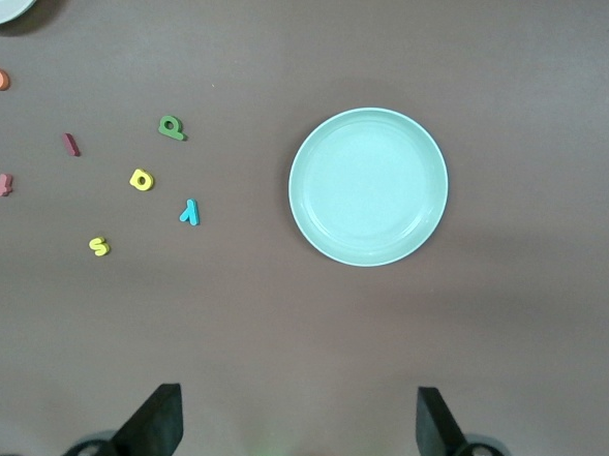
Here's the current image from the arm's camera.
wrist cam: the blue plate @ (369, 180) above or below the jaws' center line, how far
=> Should be 0.108 m up.
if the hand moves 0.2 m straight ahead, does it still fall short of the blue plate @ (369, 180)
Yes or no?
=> yes
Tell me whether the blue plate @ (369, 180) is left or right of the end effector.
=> Confirmed: right.
